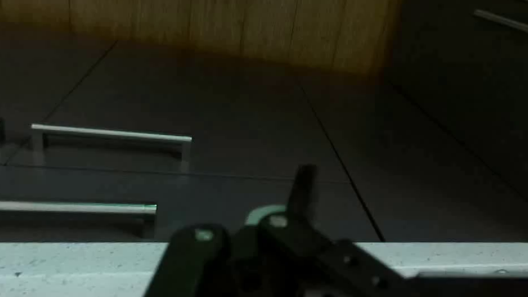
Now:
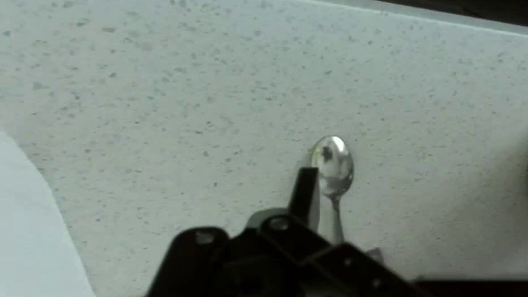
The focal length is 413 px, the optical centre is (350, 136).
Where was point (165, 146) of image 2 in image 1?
out of view
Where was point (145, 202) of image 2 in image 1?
out of view
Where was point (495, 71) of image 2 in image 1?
out of view
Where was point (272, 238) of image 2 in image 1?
on the gripper
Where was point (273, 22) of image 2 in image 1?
[73, 293]
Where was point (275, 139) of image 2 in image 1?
out of view
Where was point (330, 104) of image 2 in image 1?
out of view
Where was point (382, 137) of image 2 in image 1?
out of view
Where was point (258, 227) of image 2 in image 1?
on the gripper
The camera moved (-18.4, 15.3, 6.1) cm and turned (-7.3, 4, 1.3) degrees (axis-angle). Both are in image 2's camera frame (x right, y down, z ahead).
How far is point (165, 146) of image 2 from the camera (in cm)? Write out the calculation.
Match in image 1: out of view, so can't triangulate
Depth ≈ 27.1 cm
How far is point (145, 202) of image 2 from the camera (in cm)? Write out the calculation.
Match in image 1: out of view, so can't triangulate
Depth ≈ 28.8 cm
